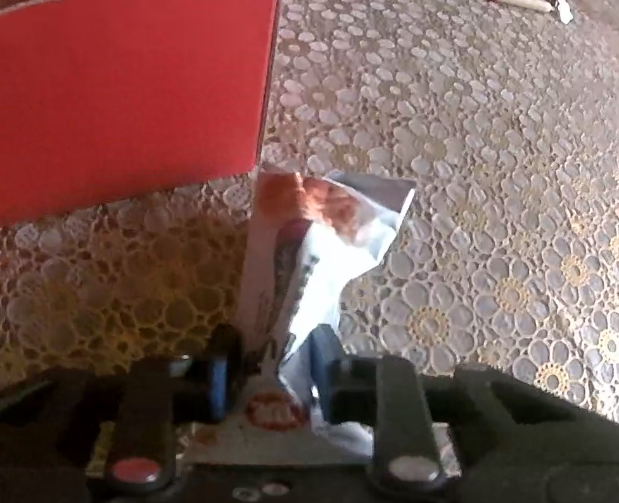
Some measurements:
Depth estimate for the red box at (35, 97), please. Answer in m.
0.128 m.
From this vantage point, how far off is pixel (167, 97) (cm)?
15.5 cm.
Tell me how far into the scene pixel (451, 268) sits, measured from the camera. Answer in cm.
21.4 cm.
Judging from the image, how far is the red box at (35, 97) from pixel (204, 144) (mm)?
75 mm.
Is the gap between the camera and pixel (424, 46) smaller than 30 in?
Yes.
